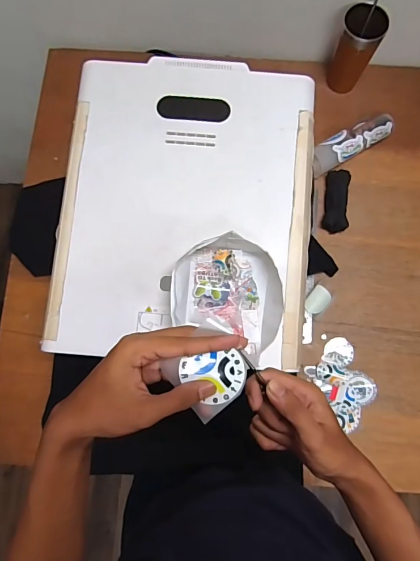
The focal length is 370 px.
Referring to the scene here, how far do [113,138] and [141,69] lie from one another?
0.13 m

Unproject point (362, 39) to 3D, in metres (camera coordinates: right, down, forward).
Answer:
(0.286, -0.448, 0.723)

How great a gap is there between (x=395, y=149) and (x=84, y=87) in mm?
638

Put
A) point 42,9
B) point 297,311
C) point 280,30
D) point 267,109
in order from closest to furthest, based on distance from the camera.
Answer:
point 297,311
point 267,109
point 280,30
point 42,9

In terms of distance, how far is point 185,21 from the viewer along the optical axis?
968 millimetres

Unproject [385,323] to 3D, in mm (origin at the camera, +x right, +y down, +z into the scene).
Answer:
(354, 88, 742)

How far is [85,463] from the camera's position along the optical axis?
1.094ft

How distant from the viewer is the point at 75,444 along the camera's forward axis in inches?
12.37

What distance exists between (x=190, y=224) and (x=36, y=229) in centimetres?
36.7

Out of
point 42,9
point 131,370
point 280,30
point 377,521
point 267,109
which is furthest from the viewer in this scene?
point 42,9

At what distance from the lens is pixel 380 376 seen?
711 mm

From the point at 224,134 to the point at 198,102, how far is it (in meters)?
0.07

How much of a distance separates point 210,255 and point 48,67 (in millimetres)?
665

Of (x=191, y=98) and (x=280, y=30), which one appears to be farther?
(x=280, y=30)

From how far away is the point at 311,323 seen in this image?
2.400ft

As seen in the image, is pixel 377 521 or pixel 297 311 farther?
pixel 297 311

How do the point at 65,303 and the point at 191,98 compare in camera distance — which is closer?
the point at 65,303

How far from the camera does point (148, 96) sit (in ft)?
2.14

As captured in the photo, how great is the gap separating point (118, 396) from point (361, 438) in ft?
1.87

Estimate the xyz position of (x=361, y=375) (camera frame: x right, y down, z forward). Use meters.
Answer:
(0.291, 0.184, 0.700)

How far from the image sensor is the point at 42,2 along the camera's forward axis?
981 millimetres

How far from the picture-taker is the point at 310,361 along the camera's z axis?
0.72 metres

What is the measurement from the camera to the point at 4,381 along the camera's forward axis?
2.316 ft
